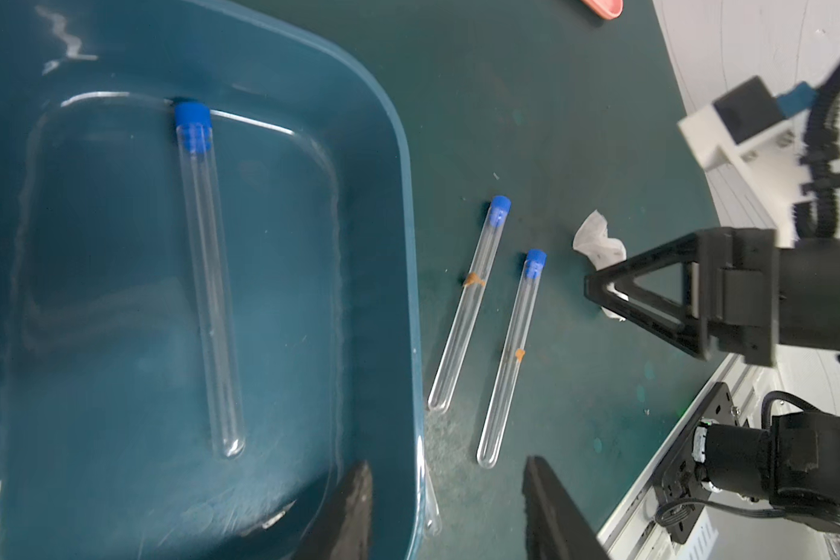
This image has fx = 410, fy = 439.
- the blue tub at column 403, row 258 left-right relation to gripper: left
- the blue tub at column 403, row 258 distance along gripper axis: 0.111m
